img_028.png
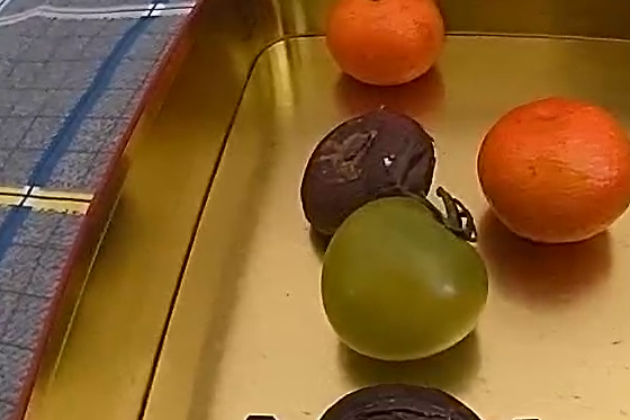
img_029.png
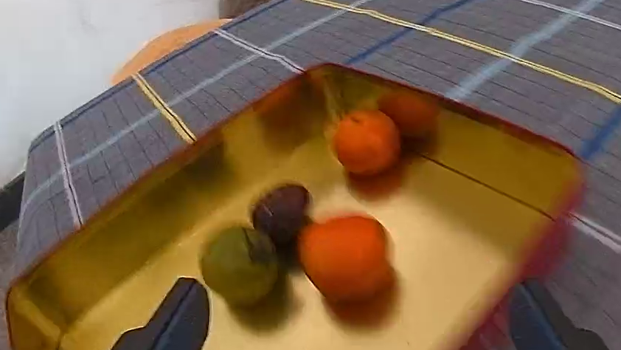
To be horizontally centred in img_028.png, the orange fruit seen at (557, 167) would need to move left.
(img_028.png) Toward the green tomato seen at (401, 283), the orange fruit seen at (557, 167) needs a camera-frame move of 3.7 cm to the left, 2.7 cm down and 1.6 cm back.
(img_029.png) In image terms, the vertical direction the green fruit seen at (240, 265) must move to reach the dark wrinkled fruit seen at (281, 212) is up.
